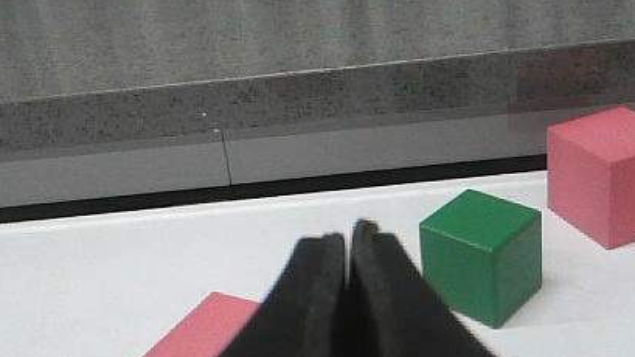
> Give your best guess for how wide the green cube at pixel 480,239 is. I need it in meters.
0.065 meters.
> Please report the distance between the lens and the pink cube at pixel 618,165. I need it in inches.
17.5 inches.
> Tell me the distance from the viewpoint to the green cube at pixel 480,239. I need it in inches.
15.7 inches.
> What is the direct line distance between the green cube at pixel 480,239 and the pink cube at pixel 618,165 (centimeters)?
10.5 centimeters.
